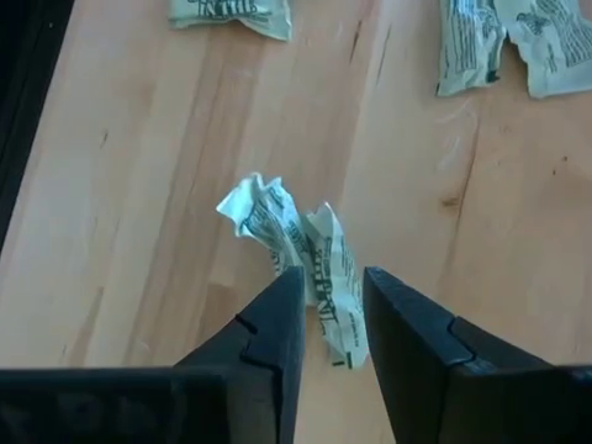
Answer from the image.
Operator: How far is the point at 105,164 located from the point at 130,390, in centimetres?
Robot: Roughly 15.9 cm
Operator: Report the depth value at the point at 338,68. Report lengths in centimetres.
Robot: Roughly 16.2 cm
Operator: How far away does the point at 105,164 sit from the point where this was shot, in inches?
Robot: Roughly 6.8 in
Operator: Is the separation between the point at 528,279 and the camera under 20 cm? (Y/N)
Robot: Y
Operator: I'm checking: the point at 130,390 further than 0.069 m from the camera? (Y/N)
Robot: N
